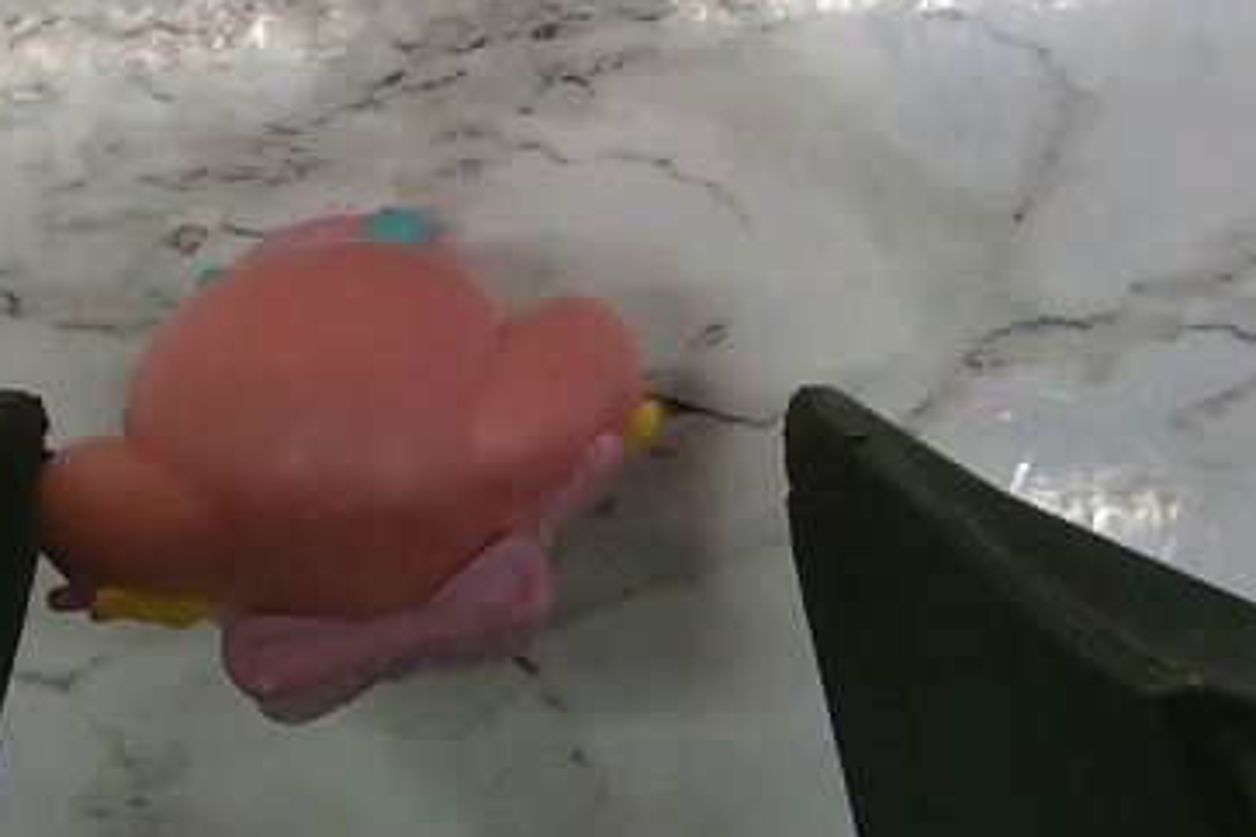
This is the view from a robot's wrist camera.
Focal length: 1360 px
What's the z-distance of the small pink toy at (344, 468) from the camera? (in m)
=> Depth: 0.124 meters.
Please work out how wide the small pink toy at (344, 468) is. (in m)
=> Roughly 0.044 meters.
